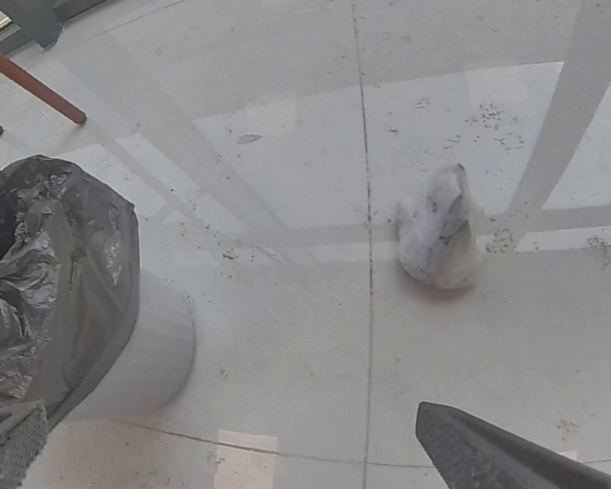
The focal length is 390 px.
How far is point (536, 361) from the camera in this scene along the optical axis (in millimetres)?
357

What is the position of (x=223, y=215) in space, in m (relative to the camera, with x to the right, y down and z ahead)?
(-0.108, -0.039, 0.506)

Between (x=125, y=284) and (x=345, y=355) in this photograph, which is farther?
(x=345, y=355)

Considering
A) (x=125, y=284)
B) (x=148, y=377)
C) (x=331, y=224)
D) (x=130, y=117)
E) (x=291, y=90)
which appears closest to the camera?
(x=125, y=284)

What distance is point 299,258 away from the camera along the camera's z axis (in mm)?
459

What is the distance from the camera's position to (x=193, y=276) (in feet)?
1.61

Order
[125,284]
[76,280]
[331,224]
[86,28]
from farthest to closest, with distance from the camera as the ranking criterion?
[86,28], [331,224], [125,284], [76,280]

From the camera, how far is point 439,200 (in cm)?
35.8

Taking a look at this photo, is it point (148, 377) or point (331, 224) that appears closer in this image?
point (148, 377)

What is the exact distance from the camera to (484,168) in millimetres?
429

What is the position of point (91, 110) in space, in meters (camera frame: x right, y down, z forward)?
(-0.422, -0.269, 0.674)

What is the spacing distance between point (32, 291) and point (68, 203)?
0.08 meters

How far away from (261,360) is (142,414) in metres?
0.18

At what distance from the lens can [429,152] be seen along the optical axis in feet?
1.49

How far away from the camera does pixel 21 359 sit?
0.22m

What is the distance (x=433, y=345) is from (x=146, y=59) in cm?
69.8

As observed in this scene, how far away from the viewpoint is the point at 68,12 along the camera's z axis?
2.679ft

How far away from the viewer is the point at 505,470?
6.6 centimetres

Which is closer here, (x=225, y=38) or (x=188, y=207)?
(x=188, y=207)

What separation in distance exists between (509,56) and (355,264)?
0.34 metres

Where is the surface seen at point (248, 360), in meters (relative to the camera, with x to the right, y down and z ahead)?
(-0.064, 0.134, 0.438)

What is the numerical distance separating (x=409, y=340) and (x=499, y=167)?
0.709 feet

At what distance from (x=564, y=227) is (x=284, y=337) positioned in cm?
32.7
